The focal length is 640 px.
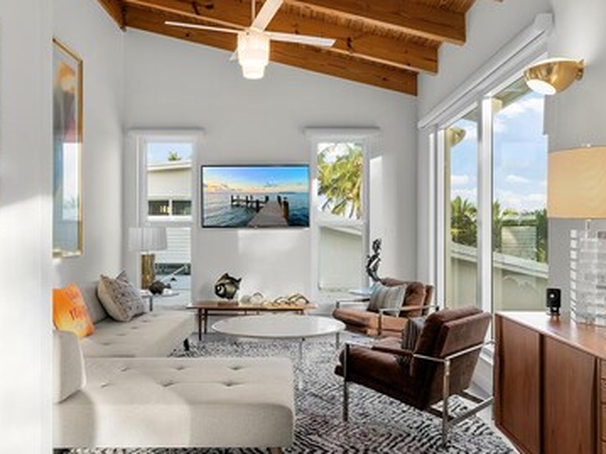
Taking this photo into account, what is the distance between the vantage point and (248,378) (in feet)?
11.5

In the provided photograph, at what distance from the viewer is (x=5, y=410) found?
2.79 m

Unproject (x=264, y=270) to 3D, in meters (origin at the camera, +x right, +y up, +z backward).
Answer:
(-0.45, -0.51, -7.47)

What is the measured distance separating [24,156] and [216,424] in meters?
1.51

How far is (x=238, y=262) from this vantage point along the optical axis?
7.46 m

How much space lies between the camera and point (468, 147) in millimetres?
5887

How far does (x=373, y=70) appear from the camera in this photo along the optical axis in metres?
7.30

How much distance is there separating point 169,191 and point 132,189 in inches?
16.8

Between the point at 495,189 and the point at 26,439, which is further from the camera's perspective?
the point at 495,189

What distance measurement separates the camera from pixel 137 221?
24.4 ft

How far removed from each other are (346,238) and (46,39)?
16.9 feet

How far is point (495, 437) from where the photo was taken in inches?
146

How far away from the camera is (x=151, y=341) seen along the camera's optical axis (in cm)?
474

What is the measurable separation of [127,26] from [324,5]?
2.97 m

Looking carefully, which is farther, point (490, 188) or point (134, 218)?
point (134, 218)

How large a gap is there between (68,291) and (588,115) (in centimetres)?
371

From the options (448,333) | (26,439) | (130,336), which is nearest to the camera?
(26,439)

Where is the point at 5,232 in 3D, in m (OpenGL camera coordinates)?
(-1.31, -0.02, -2.82)

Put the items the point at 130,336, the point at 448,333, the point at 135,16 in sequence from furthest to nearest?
the point at 135,16
the point at 130,336
the point at 448,333

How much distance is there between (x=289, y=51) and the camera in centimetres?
712

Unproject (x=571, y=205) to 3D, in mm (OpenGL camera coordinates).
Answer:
(1084, 88, -2634)

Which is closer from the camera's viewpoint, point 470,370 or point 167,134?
point 470,370

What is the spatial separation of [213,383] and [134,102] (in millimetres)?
4879
